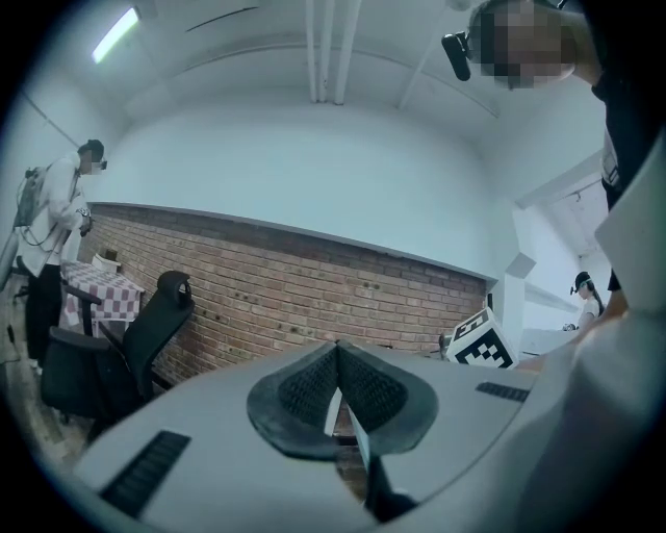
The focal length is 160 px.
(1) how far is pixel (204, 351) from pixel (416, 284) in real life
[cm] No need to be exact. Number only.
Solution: 153
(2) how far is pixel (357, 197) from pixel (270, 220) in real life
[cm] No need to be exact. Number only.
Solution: 55
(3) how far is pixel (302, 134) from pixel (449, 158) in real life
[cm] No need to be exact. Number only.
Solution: 134
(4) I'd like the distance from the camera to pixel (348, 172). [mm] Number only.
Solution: 971
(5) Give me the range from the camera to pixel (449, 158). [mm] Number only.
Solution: 1131
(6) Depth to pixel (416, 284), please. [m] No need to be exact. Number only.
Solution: 1.02
